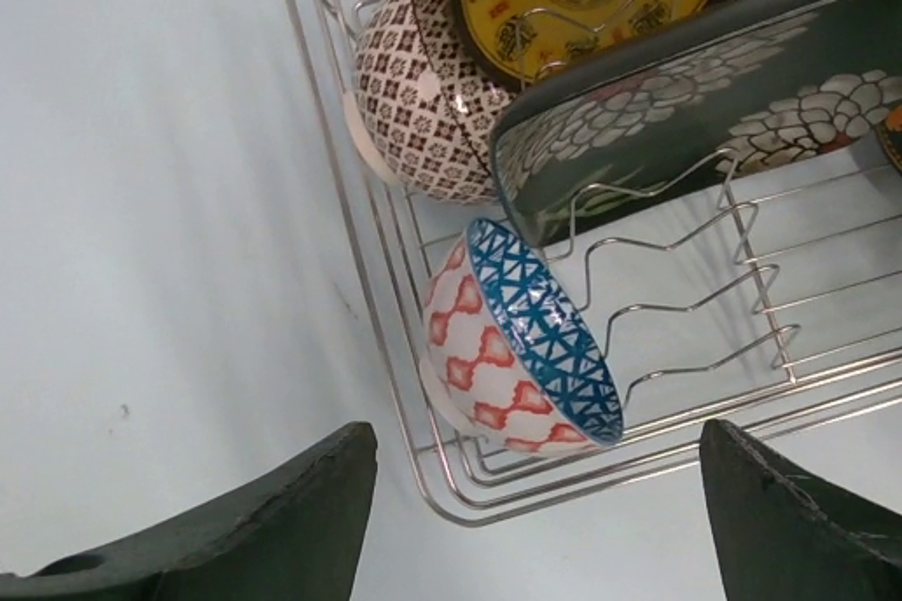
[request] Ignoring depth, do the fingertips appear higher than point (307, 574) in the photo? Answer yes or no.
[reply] yes
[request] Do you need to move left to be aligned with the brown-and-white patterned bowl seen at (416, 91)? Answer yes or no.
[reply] yes
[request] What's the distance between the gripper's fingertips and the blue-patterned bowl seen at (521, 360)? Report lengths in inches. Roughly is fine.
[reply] 4
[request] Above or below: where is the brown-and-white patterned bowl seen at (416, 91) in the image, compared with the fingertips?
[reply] above
